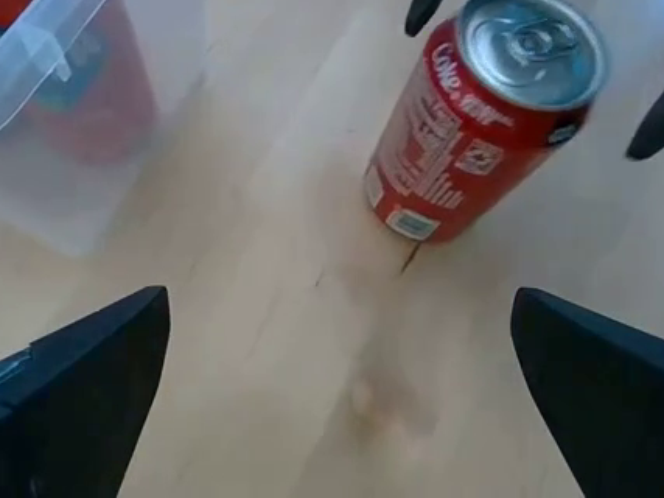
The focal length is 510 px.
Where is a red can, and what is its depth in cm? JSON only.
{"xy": [507, 80], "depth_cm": 16.6}
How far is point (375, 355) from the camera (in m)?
0.251
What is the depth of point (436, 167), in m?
0.203
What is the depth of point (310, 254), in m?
0.268
